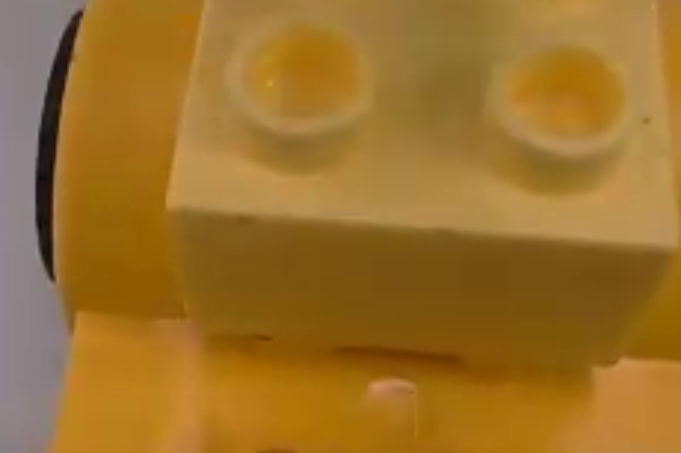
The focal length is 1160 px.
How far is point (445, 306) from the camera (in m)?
0.078
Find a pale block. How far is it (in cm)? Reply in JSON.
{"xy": [424, 279], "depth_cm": 7.5}
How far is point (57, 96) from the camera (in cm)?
9.4
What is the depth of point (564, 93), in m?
0.075
